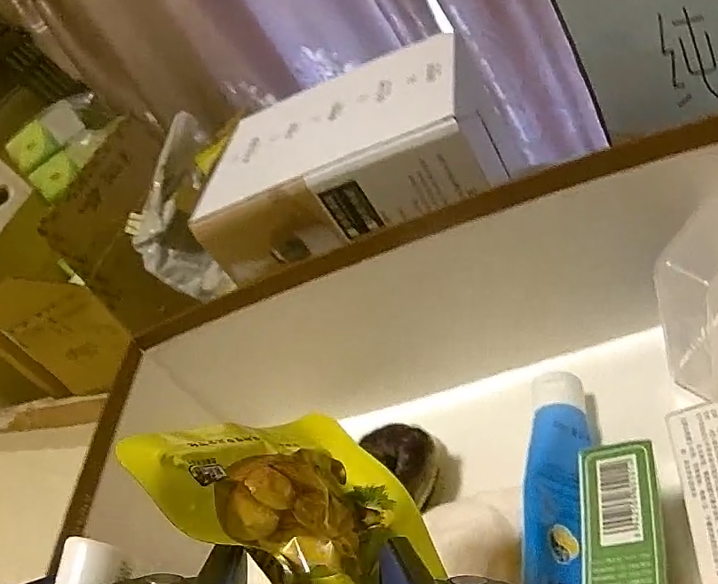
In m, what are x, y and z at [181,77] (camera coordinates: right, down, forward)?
(-0.426, -0.541, 1.549)

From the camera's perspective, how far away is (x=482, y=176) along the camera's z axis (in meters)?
0.352

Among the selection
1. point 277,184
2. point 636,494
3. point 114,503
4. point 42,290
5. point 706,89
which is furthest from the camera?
point 42,290

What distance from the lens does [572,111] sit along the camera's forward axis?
4.382ft

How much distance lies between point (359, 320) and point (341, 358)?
0.103ft

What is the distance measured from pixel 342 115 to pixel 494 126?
9.2 centimetres

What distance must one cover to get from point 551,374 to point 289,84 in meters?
1.309

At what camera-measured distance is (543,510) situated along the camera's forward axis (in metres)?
0.262

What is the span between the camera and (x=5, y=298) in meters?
0.974

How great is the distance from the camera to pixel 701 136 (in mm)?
262

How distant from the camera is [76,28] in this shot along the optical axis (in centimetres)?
153.3

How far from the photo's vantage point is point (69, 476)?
105.9cm

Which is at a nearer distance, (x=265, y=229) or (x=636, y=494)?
(x=636, y=494)

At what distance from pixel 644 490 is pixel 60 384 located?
48.22 inches

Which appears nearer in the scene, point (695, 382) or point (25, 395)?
point (695, 382)

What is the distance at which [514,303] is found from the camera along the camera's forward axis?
1.094ft

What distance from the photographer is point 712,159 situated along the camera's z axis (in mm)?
267

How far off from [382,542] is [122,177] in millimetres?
1123

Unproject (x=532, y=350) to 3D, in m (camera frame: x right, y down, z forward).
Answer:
(0.095, 0.030, 0.354)

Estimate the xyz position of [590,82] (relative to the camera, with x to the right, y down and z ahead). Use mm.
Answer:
(113, -105, 301)

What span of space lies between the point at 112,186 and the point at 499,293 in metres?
0.937

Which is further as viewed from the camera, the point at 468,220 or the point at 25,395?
the point at 25,395

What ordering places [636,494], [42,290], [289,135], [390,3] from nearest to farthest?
[636,494]
[289,135]
[42,290]
[390,3]
